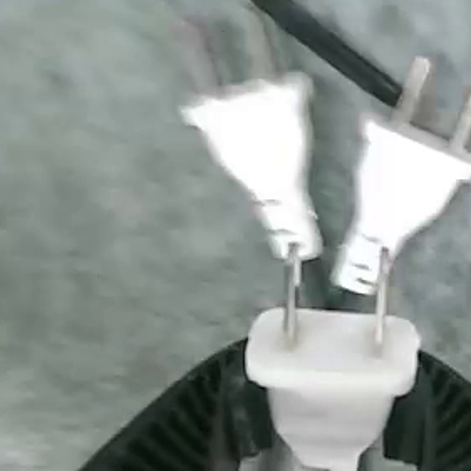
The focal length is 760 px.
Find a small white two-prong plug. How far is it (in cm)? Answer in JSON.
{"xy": [252, 121], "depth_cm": 15.1}
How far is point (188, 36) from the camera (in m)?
0.16
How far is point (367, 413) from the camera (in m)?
0.12
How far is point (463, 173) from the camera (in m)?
0.15
